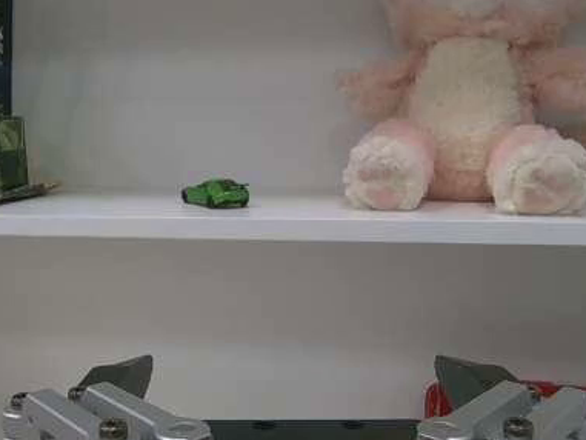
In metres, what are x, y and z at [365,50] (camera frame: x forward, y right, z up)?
(0.684, 0.080, 0.191)

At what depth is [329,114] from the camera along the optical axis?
701 mm

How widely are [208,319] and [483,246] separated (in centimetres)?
34.6

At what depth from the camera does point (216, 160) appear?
2.395 feet

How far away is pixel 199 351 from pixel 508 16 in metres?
0.524

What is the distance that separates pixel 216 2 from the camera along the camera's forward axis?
2.298 ft

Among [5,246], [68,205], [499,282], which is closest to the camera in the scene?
[68,205]

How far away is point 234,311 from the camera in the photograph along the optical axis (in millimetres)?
760

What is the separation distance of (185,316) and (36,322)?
216 mm

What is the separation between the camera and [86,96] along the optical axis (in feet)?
2.438

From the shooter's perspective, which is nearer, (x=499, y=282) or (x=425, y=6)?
(x=425, y=6)

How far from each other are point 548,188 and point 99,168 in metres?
0.527

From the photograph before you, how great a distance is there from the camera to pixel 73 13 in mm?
729

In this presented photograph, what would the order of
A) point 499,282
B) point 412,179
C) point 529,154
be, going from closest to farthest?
point 529,154 < point 412,179 < point 499,282

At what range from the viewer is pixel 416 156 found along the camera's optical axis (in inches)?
19.87

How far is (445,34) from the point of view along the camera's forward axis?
0.573 metres

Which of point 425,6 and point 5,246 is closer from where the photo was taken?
point 425,6

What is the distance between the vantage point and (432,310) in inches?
28.42

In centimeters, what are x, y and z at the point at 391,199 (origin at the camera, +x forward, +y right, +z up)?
(51.0, 8.1, 1.7)

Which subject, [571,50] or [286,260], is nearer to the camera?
[571,50]

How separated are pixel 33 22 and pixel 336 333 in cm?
54.0

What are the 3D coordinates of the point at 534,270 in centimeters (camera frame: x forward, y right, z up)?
(69.8, 27.3, -5.7)

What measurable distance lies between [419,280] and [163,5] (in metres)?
0.444
